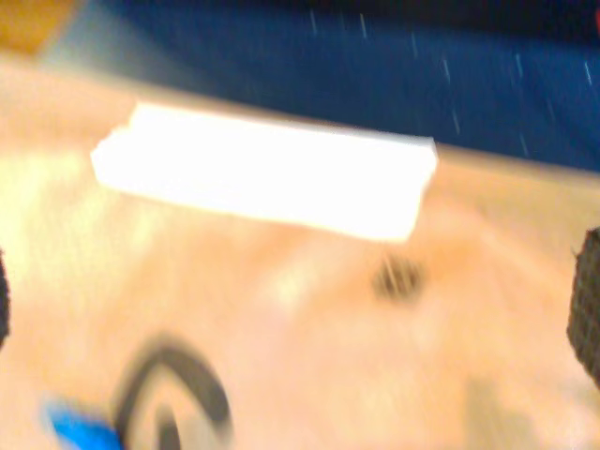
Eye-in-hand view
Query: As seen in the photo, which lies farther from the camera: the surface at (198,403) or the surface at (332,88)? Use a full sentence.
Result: Between the surface at (332,88) and the surface at (198,403), the one that lies farther from the camera is the surface at (332,88).
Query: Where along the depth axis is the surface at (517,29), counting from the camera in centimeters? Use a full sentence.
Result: The surface at (517,29) appears at a camera distance of 42.4 cm.
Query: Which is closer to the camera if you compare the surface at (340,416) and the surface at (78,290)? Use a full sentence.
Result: Checking the surface at (340,416) against the surface at (78,290), the one with less depth is the surface at (340,416).
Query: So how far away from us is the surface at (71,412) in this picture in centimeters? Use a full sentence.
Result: The surface at (71,412) sits 32.4 cm from the camera.
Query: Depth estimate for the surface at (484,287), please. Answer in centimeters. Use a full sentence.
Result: From the viewpoint of this photo, the surface at (484,287) is 31.4 cm away.
